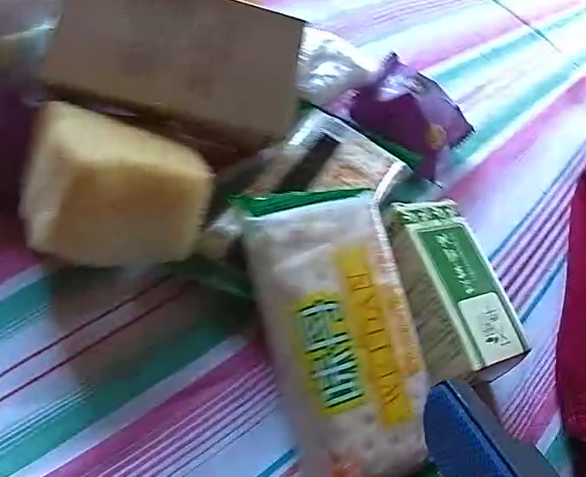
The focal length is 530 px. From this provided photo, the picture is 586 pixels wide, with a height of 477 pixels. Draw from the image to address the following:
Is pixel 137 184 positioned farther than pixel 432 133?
No

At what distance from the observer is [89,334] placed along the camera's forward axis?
16.9cm

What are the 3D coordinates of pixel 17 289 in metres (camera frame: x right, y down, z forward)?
(-0.098, 0.019, 0.170)

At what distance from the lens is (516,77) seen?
354 mm

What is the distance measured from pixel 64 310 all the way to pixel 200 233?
0.183ft

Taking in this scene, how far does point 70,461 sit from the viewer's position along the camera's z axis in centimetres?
14.4

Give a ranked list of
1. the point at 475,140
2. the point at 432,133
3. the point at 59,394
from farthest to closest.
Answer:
the point at 475,140, the point at 432,133, the point at 59,394

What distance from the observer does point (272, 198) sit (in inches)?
7.48

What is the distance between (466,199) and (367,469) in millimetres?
155

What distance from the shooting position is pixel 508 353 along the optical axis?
0.18m

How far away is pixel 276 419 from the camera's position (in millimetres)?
171

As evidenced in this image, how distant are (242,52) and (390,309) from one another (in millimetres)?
107

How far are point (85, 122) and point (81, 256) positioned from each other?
0.05 meters

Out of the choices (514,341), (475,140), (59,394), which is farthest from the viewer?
(475,140)

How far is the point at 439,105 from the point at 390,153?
4.4 centimetres

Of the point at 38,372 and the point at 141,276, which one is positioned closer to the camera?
the point at 38,372

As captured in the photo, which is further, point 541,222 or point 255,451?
point 541,222

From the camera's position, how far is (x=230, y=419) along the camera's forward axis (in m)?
0.17

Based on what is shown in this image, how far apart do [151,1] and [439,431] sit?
17.2 cm

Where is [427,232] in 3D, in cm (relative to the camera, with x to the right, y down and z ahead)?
(5.1, -0.2, 19.6)

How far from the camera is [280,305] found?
0.561 ft

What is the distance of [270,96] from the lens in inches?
7.68

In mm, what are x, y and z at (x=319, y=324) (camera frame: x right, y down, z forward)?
(9, 27, 166)
